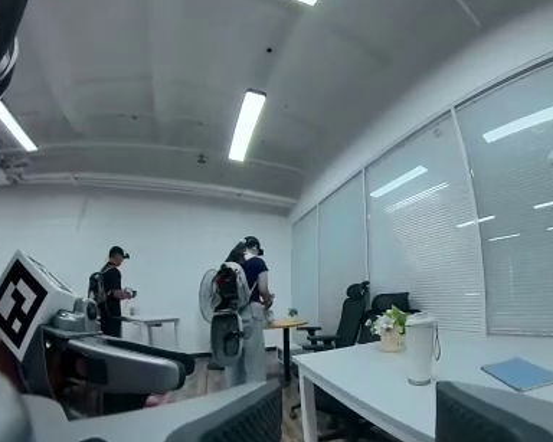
**Would you say the point at (422,118) sits under 1.7 feet away from the camera?
A) No
B) Yes**
A) No

**i need the depth for the point at (210,222)
A) 12 feet
B) 6 feet**
A) 12 feet

**Compare the depth of the point at (317,366) and the point at (170,298); which is closer to the camera?
A) the point at (317,366)
B) the point at (170,298)**
A) the point at (317,366)

**Identify whichever of the point at (455,239) and the point at (365,280) lies farther from the camera.
A) the point at (365,280)
B) the point at (455,239)**
A) the point at (365,280)

**Checking: how far is the point at (365,280) from the point at (170,298)?
A) 17 feet
B) 10 feet**
B) 10 feet

**Is the point at (546,295) out past 0.6 feet from the camera?
A) No
B) Yes**
B) Yes

